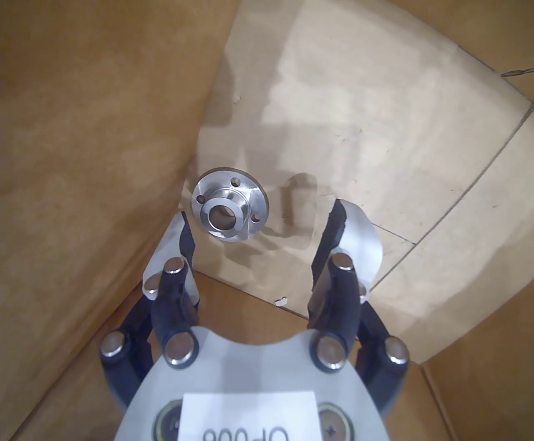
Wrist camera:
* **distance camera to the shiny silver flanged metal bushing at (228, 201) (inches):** 5
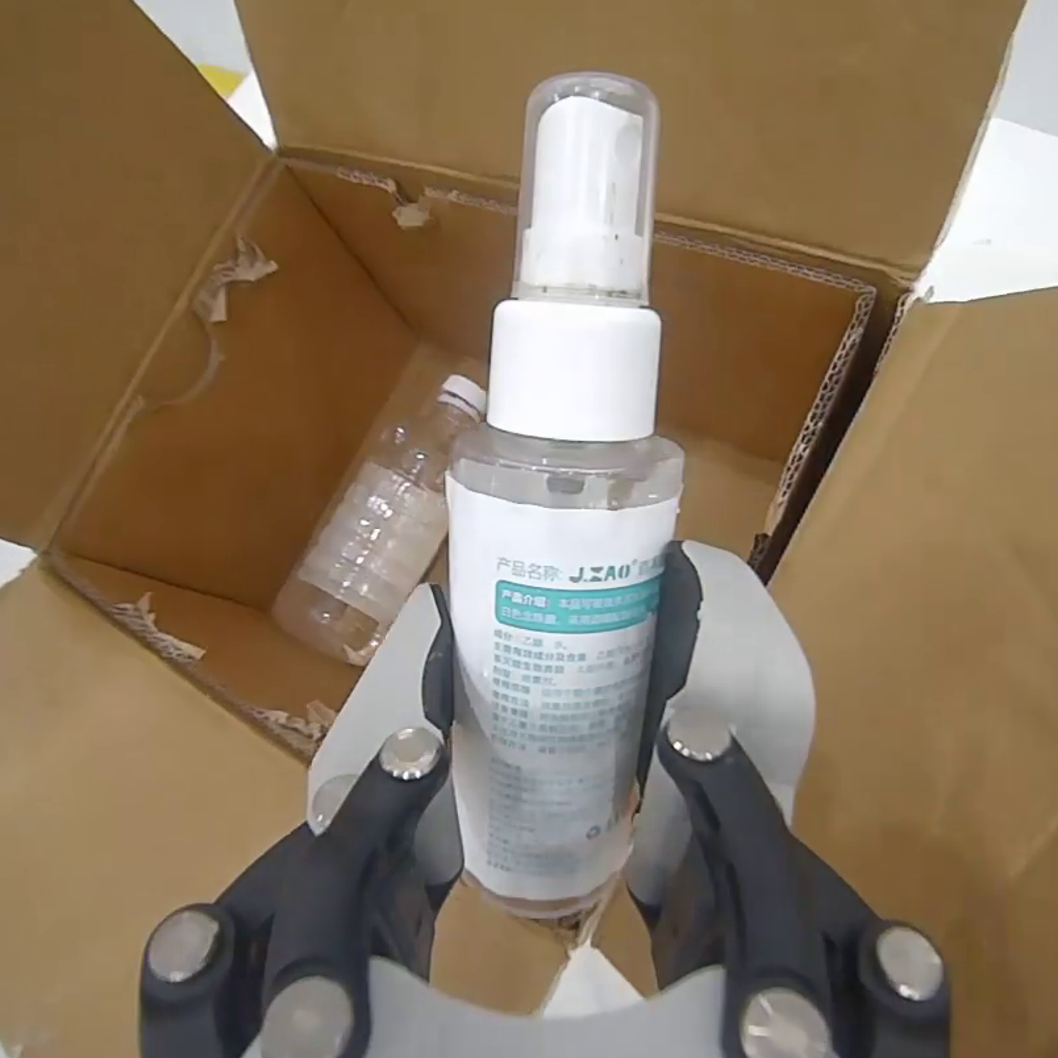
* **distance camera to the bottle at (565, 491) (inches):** 4
